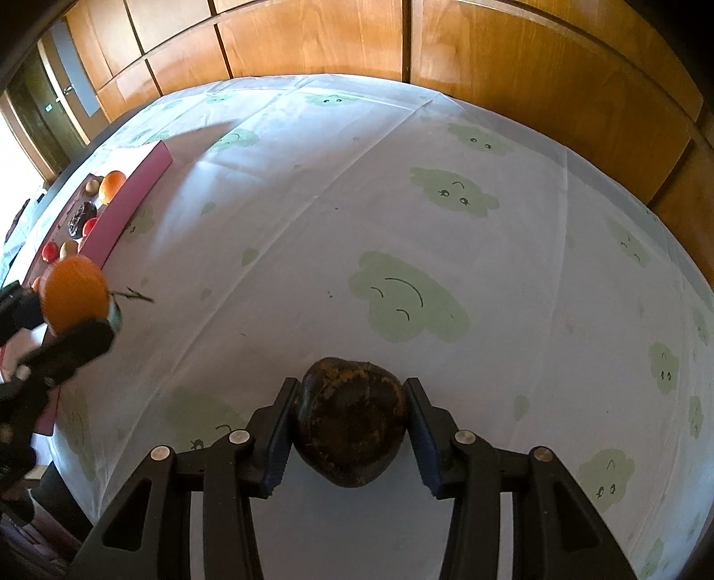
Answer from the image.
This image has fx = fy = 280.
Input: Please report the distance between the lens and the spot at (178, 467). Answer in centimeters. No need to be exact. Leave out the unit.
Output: 6
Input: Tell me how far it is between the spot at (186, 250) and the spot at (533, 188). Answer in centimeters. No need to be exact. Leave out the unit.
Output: 27
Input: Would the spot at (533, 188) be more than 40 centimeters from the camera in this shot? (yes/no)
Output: No.
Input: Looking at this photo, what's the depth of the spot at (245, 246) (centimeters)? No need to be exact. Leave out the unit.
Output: 16
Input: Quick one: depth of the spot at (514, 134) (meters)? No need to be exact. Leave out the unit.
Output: 0.21
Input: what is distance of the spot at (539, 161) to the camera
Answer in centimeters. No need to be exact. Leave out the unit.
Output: 19
